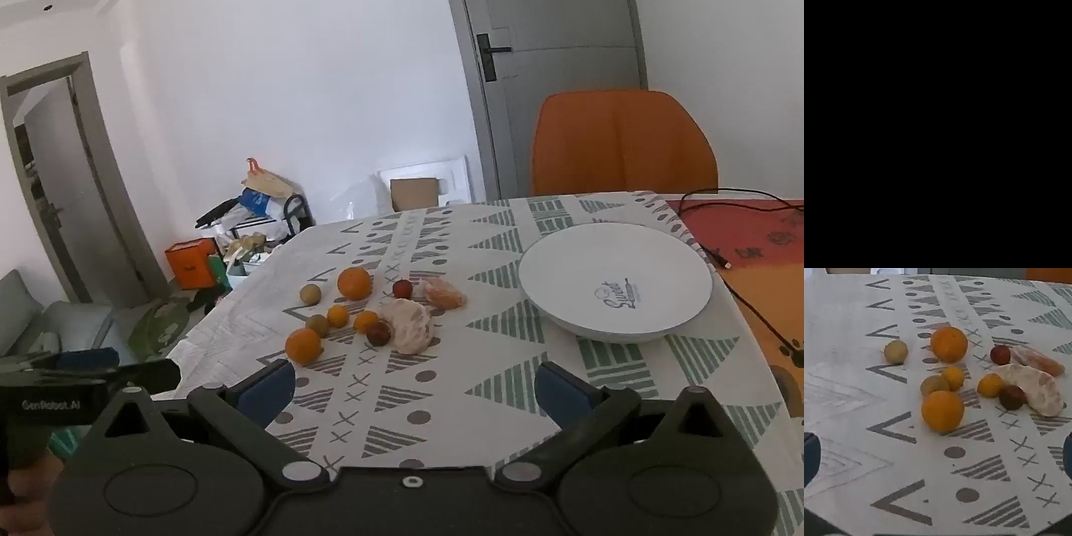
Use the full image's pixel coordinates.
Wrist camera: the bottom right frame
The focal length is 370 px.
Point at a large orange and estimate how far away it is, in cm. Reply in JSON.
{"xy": [949, 343], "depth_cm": 41.3}
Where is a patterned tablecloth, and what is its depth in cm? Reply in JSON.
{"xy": [829, 365], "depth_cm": 39.4}
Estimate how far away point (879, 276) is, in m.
0.64
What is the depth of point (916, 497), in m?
0.26
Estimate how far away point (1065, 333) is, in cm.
51.0
